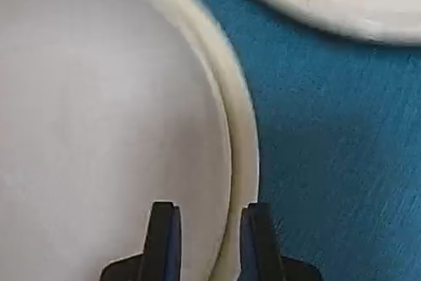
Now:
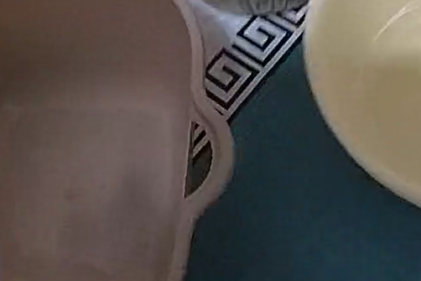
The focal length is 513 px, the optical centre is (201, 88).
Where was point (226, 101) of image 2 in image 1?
out of view
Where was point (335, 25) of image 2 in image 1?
out of view
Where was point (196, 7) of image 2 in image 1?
out of view
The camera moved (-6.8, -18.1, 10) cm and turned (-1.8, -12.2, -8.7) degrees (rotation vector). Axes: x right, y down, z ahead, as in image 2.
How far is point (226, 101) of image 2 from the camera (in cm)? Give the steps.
Match in image 1: out of view, so can't triangulate
Depth: about 22.3 cm
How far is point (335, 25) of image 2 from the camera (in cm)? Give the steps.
Match in image 1: out of view, so can't triangulate
Depth: about 16.1 cm
